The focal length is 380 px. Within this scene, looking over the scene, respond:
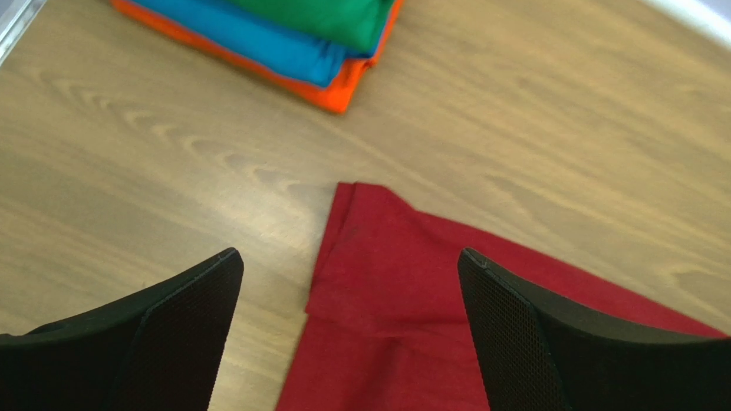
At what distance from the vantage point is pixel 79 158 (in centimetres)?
27.2

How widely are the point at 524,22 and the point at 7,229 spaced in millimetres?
435

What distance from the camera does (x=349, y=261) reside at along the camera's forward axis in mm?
287

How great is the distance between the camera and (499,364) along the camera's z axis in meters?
0.107

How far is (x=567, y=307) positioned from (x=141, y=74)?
0.317 m

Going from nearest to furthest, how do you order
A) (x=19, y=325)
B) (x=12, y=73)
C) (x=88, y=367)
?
(x=88, y=367) < (x=19, y=325) < (x=12, y=73)

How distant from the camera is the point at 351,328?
282 mm

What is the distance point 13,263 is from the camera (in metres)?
0.257

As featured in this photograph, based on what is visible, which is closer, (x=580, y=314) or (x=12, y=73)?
(x=580, y=314)

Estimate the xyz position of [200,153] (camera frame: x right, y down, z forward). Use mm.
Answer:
(-123, -39, 285)

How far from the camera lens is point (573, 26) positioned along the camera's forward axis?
0.350 meters

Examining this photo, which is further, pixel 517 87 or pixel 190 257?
pixel 517 87

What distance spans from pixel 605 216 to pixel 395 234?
0.186 m

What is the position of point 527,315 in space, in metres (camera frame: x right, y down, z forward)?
(0.037, 0.025, 0.088)

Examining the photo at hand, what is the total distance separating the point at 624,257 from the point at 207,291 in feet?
1.122

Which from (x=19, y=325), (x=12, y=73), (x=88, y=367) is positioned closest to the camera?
(x=88, y=367)

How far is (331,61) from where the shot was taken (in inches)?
10.02

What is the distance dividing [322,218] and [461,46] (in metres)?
0.190

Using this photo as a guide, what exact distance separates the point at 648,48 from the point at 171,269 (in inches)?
17.96

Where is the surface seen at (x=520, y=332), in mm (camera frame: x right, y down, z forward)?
(37, 31, 92)

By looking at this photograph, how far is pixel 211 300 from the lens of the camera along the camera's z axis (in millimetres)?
119

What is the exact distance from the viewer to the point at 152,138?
281 millimetres

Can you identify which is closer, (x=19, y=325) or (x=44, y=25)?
(x=19, y=325)
